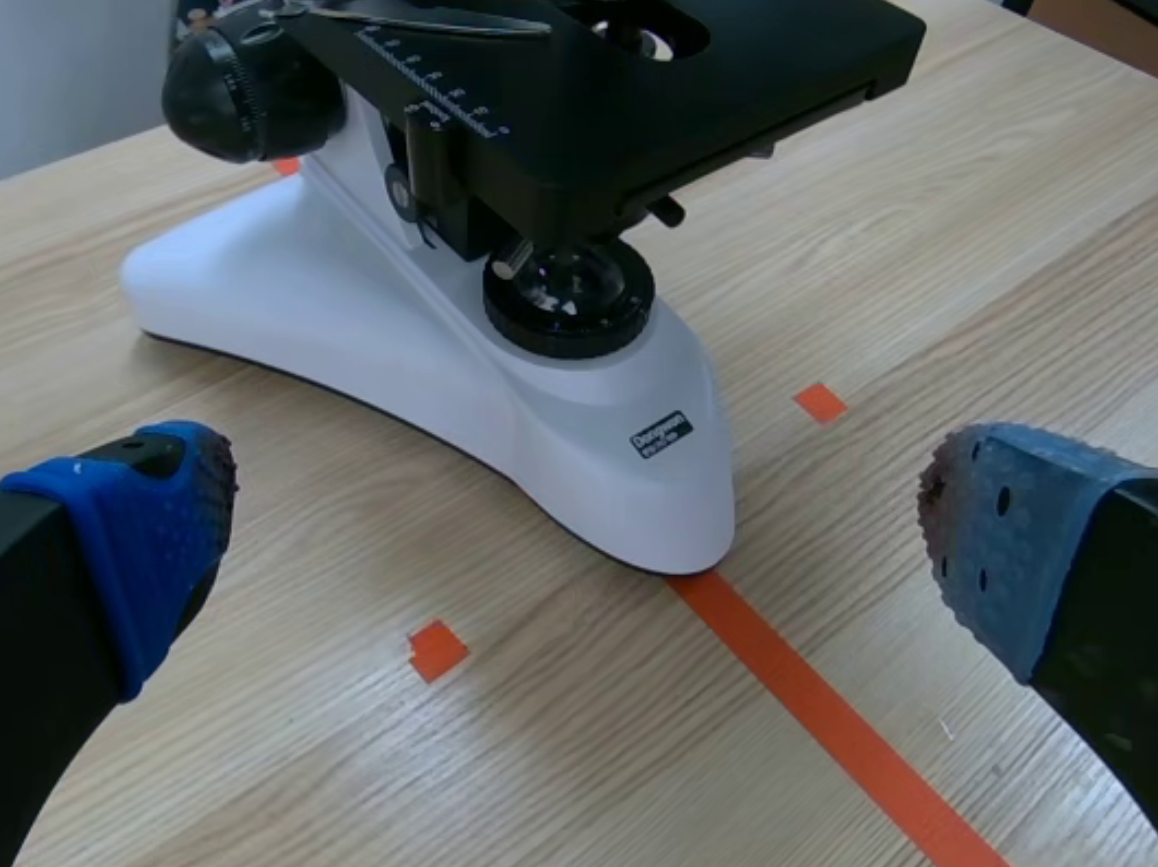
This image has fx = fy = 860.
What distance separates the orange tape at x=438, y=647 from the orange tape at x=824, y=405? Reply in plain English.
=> The actual distance between the orange tape at x=438, y=647 and the orange tape at x=824, y=405 is close to 21.5 cm.
